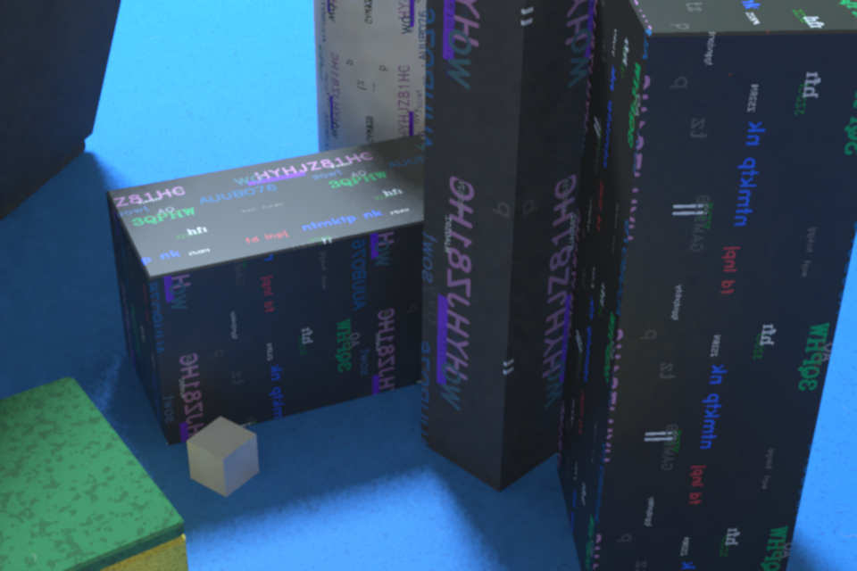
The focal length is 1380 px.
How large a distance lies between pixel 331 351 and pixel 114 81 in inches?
13.18

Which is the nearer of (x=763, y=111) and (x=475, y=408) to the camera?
(x=763, y=111)

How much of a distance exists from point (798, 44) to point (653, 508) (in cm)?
15.4

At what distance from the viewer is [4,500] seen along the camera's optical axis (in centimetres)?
44.2

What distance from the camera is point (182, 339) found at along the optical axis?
0.49 m

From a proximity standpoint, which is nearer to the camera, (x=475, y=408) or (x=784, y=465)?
(x=784, y=465)

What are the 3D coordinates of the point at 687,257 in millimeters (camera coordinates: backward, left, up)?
(-378, -71, 8)

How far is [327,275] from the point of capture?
505 millimetres

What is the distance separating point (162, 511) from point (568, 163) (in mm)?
170

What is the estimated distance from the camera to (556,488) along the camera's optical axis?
0.50 metres

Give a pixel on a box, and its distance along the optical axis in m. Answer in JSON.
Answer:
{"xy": [273, 285], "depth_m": 0.498}

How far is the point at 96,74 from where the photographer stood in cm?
68.3

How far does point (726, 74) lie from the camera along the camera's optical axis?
349 millimetres

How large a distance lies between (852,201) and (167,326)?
9.44 inches

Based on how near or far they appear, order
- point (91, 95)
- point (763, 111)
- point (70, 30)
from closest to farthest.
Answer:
point (763, 111), point (70, 30), point (91, 95)

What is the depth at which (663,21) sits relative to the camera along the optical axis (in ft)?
1.14

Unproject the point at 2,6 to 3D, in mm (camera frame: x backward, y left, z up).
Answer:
(-553, 170, 112)

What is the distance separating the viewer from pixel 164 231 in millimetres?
502
